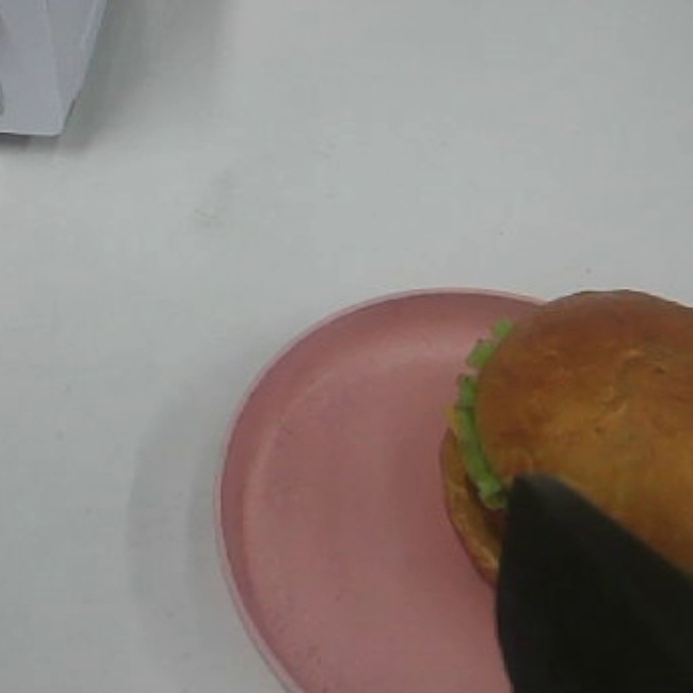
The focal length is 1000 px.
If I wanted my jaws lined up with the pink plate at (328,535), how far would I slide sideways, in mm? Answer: right by 42 millimetres
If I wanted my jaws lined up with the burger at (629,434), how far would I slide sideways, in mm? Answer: right by 116 millimetres
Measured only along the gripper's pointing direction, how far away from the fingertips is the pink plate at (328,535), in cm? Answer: 21.6 centimetres
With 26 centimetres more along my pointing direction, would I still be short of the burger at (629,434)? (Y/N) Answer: N
